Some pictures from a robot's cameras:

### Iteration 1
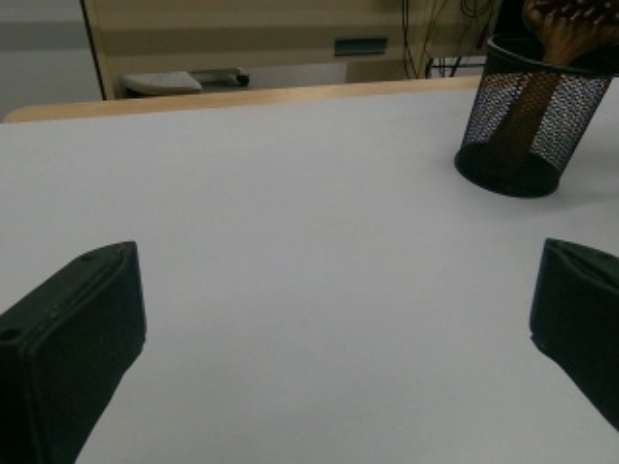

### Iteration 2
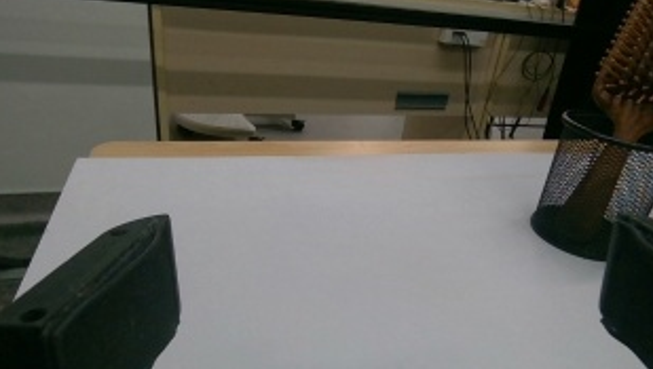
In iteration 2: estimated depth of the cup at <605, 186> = 0.33 m
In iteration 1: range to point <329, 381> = 0.19 m
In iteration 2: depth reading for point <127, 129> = 1.40 m
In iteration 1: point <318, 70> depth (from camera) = 1.84 m
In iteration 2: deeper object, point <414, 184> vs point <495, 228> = Point <414, 184>
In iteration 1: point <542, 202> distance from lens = 0.33 m
